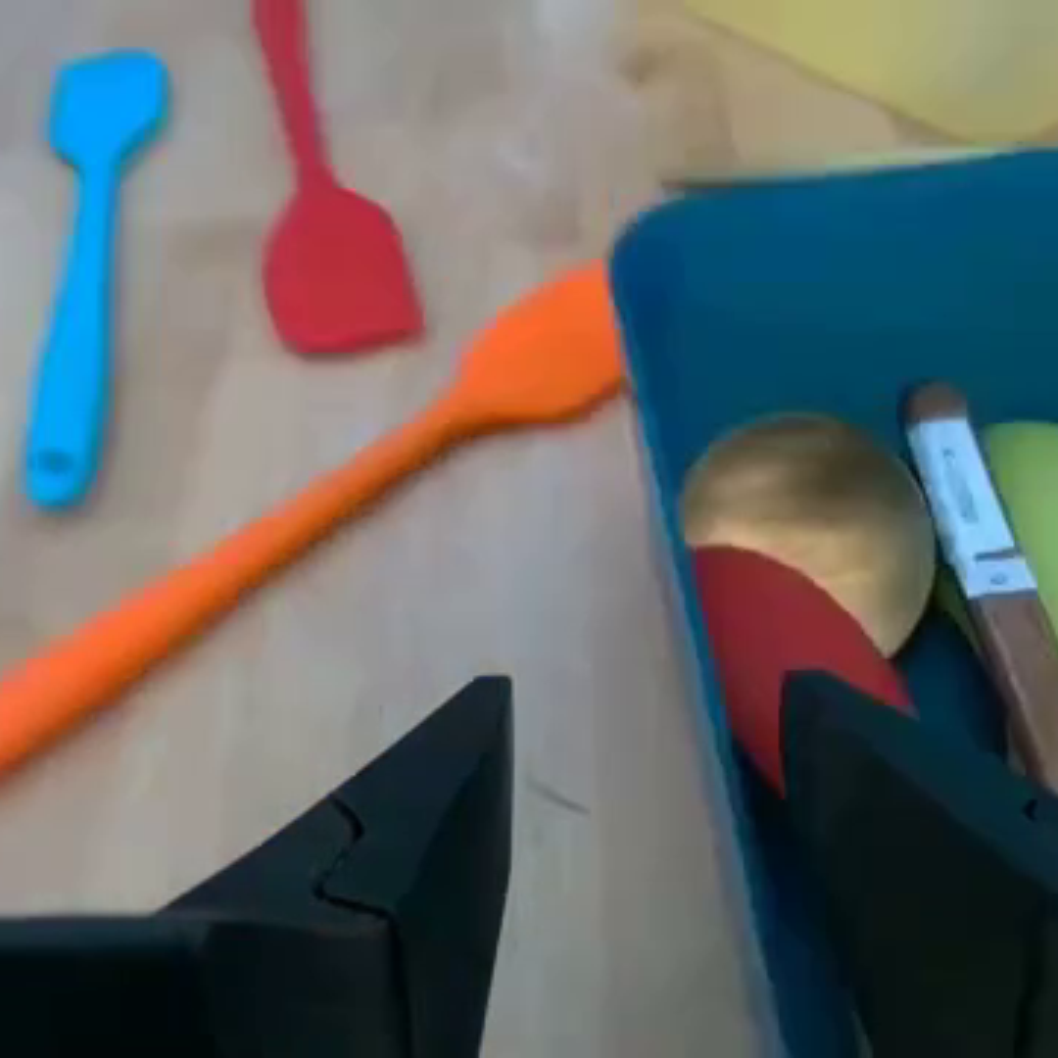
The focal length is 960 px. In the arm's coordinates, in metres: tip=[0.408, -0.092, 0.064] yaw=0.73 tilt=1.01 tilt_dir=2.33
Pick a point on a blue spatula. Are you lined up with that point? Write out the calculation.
Blue spatula: at (116, 86)
Where the gripper would land if it went straight down: (630, 894)
Gap right in the image ≈ -0.164 m
Gap up in the image ≈ 0.267 m
Image right, in the arm's axes = (cos(yaw), sin(yaw)) = (cos(0.73), sin(0.73)) = (0.745, 0.667)
Image up, in the arm's axes = (-sin(yaw), cos(yaw)) = (-0.667, 0.745)
Move = gap right × image right + gap up × image up = -0.164 × (0.745, 0.667) + 0.267 × (-0.667, 0.745) = (-0.300, 0.090) m
Goal = tip + move = (0.408, -0.092) + (-0.300, 0.090) = (0.108, -0.002) m
Distance to move = √((-0.300)² + 0.090²) = 0.313 m
Lined up (within 0.02 m)? 0.313 ≥ 0.02, so no
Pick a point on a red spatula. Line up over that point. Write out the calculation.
Red spatula: at (339, 277)
Where the gripper would land if it went straight down: (630, 894)
Gap right in the image ≈ -0.072 m
Gap up in the image ≈ 0.162 m
Image right, in the arm's axes = (cos(yaw), sin(yaw)) = (cos(0.73), sin(0.73)) = (0.745, 0.667)
Image up, in the arm's axes = (-sin(yaw), cos(yaw)) = (-0.667, 0.745)
Move = gap right × image right + gap up × image up = -0.072 × (0.745, 0.667) + 0.162 × (-0.667, 0.745) = (-0.162, 0.073) m
Goal = tip + move = (0.408, -0.092) + (-0.162, 0.073) = (0.246, -0.019) m
Distance to move = √((-0.162)² + 0.073²) = 0.178 m
Already lined up (within 0.02 m)? 0.178 ≥ 0.02, so no
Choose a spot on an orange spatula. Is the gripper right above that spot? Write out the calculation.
Orange spatula: at (539, 368)
Where the gripper would land if it went straight down: (630, 894)
Gap right in the image ≈ -0.017 m
Gap up in the image ≈ 0.122 m
Image right, in the arm's axes = (cos(yaw), sin(yaw)) = (cos(0.73), sin(0.73)) = (0.745, 0.667)
Image up, in the arm's axes = (-sin(yaw), cos(yaw)) = (-0.667, 0.745)
Move = gap right × image right + gap up × image up = -0.017 × (0.745, 0.667) + 0.122 × (-0.667, 0.745) = (-0.094, 0.080) m
Goal = tip + move = (0.408, -0.092) + (-0.094, 0.080) = (0.314, -0.012) m
Distance to move = √((-0.094)² + 0.080²) = 0.123 m
Lined up (within 0.02 m)? 0.123 ≥ 0.02, so no
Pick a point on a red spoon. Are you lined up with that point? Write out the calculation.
Red spoon: at (783, 630)
Where the gripper would land if it went straight down: (630, 894)
Gap right in the image ≈ 0.024 m
Gap up in the image ≈ 0.027 m
Image right, in the arm's axes = (cos(yaw), sin(yaw)) = (cos(0.73), sin(0.73)) = (0.745, 0.667)
Image up, in the arm's axes = (-sin(yaw), cos(yaw)) = (-0.667, 0.745)
Move = gap right × image right + gap up × image up = 0.024 × (0.745, 0.667) + 0.027 × (-0.667, 0.745) = (0.000, 0.036) m
Goal = tip + move = (0.408, -0.092) + (0.000, 0.036) = (0.408, -0.056) m
Distance to move = √(0.000² + 0.036²) = 0.036 m
Lined up (within 0.02 m)? 0.036 ≥ 0.02, so no
